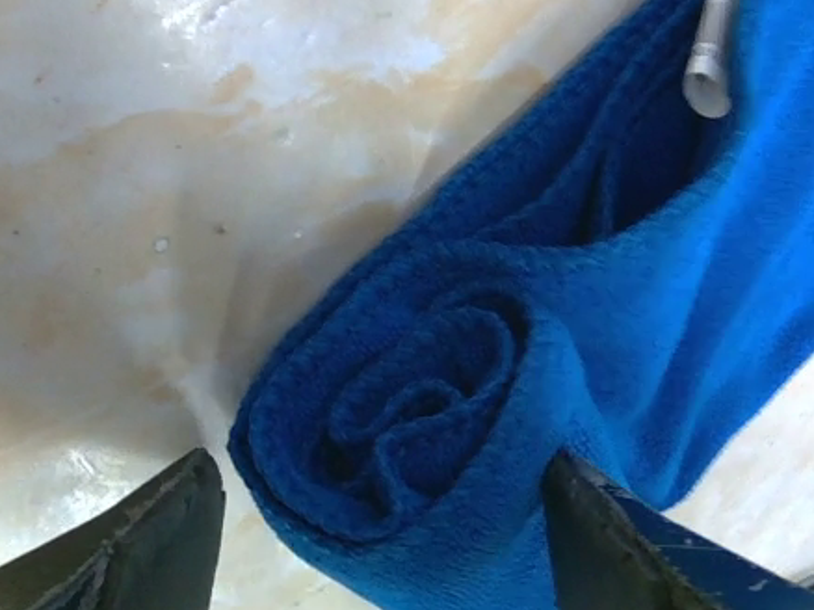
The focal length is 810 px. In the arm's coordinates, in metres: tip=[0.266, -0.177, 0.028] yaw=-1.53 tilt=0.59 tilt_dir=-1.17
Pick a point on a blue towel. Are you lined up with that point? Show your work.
Blue towel: pixel (627, 266)
Where the gripper would land: (381, 472)
Offset right in the picture ≈ 0.049 m
Offset up in the picture ≈ 0.031 m
Picture right, in the arm's axes = (cos(yaw), sin(yaw)) = (cos(-1.53), sin(-1.53)) = (0.041, -0.999)
Picture up, in the arm's axes = (-sin(yaw), cos(yaw)) = (0.999, 0.041)
Move = offset right * picture right + offset up * picture up = 0.049 * (0.041, -0.999) + 0.031 * (0.999, 0.041) = (0.033, -0.048) m
Goal = tip + move = (0.266, -0.177) + (0.033, -0.048) = (0.299, -0.225) m
Distance to move = sqrt(0.033^2 + (-0.048)^2) = 0.058 m
Lined up (within 0.02 m)? 0.058 >= 0.02, so no
